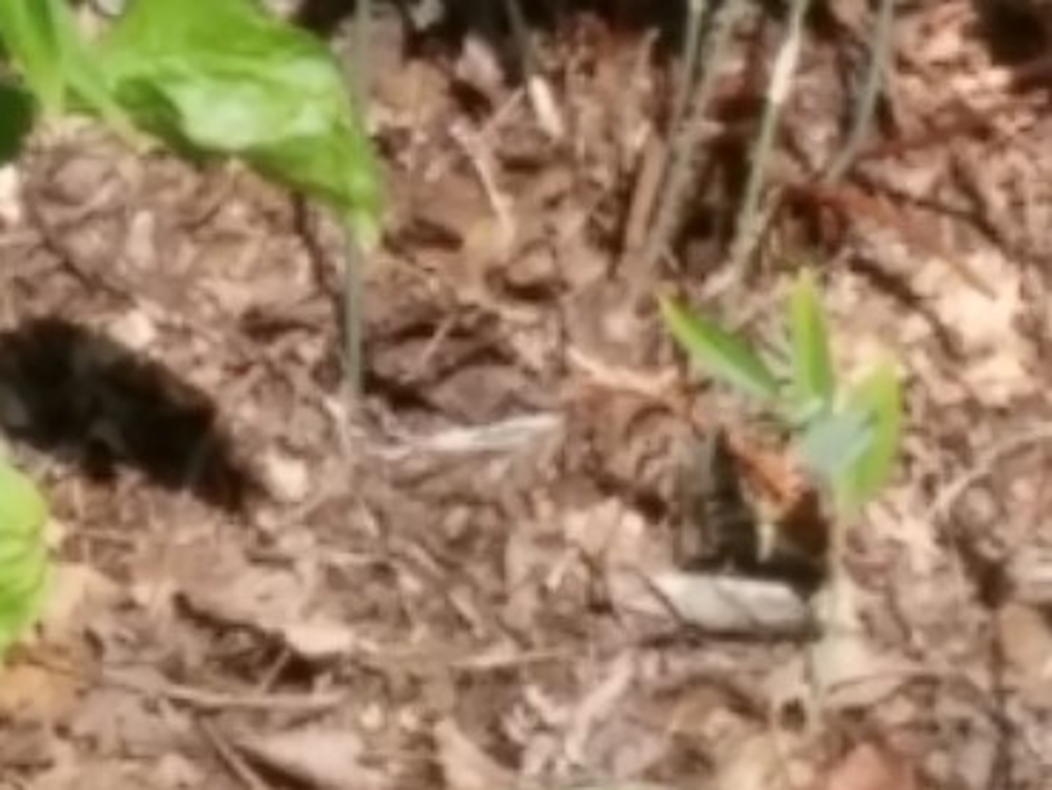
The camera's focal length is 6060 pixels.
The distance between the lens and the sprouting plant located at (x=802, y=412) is 1.34 metres.
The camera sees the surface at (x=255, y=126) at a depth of 1.26 metres.
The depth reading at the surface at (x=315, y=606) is 1.39 metres.
